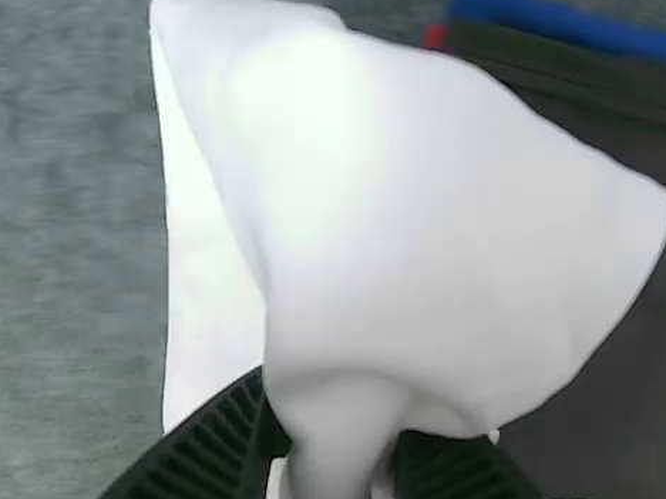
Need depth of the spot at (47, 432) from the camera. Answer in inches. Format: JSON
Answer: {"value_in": 11.0}
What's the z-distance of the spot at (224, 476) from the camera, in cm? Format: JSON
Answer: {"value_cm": 9.6}
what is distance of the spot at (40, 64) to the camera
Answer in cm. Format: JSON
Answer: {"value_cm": 27.3}
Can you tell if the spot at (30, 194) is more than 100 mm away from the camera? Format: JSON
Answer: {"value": true}
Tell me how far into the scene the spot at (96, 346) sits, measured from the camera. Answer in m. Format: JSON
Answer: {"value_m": 0.279}
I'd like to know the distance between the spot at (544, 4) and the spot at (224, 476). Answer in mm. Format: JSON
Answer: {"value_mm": 201}
